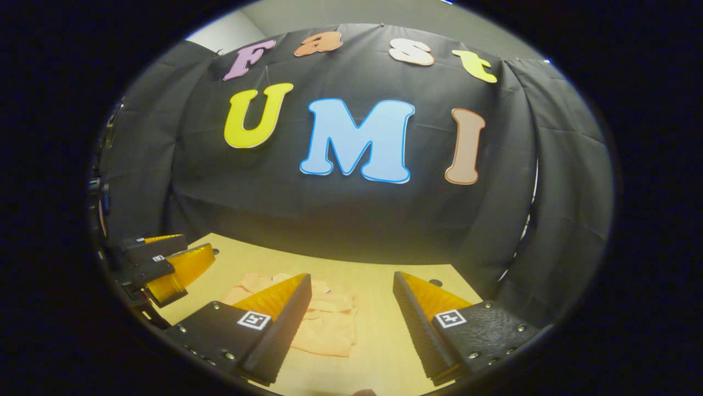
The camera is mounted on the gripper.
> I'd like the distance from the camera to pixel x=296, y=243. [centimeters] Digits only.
60.5
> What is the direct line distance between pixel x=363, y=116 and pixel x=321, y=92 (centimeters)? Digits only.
19.1
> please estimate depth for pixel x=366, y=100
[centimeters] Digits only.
48.1
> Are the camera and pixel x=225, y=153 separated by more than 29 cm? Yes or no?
Yes.
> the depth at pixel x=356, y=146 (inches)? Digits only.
20.1
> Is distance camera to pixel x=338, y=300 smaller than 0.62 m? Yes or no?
Yes.
